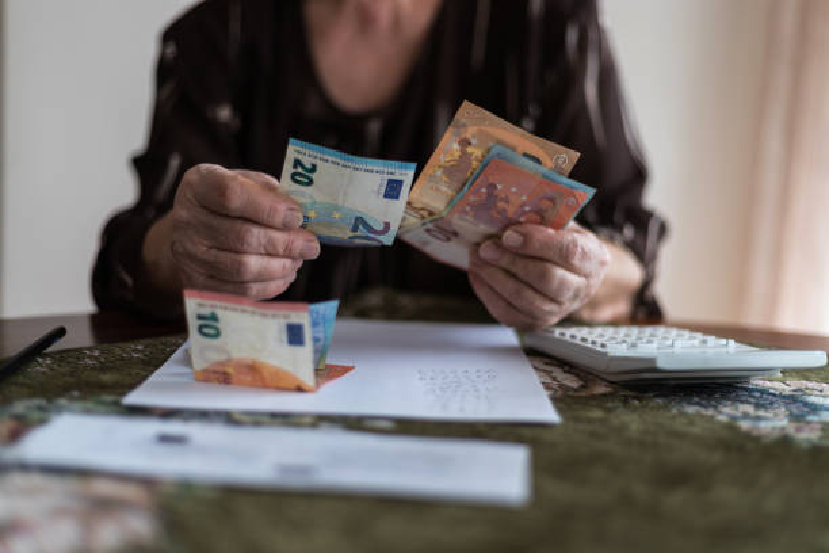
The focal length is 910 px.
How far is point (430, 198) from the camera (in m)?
0.68
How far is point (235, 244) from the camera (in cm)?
64.5
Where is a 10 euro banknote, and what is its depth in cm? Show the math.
Location: (260, 340)
Edges: (188, 330), (351, 367)
Size in pixels = √((351 − 188)² + (367 − 330)²) = 167 px
True size ≈ 10.2 cm
Distance from the camera = focal length × true size ÷ size in pixels = 910 × 10.2 ÷ 167 = 55.6 cm
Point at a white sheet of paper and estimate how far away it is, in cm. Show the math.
Location: (382, 376)
Edges: (126, 396), (533, 372)
Size in pixels = √((533 − 126)² + (396 − 372)²) = 408 px
True size ≈ 26.4 cm
Distance from the camera = focal length × true size ÷ size in pixels = 910 × 26.4 ÷ 408 = 58.9 cm
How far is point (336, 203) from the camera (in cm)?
62.8
